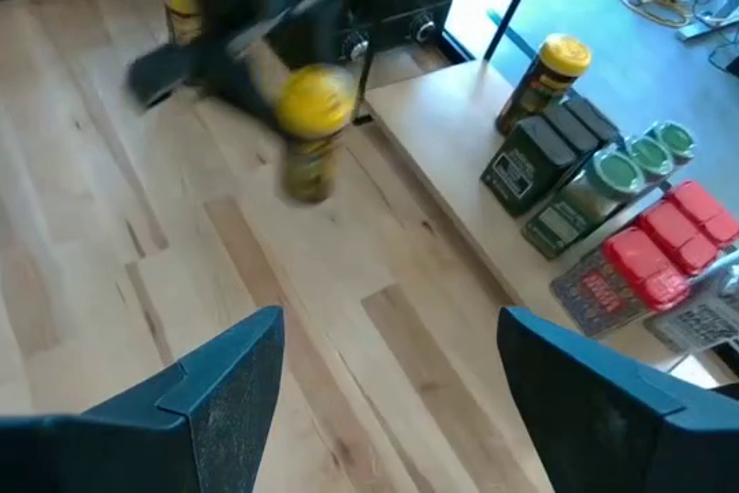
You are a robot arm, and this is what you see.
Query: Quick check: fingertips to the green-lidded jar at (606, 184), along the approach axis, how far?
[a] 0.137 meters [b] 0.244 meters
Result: [b] 0.244 meters
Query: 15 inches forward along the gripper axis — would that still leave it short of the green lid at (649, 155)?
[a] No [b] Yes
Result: [a] No
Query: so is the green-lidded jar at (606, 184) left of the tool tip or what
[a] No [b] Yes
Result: [a] No
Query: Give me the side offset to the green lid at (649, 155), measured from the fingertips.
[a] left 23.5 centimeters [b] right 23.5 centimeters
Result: [b] right 23.5 centimeters
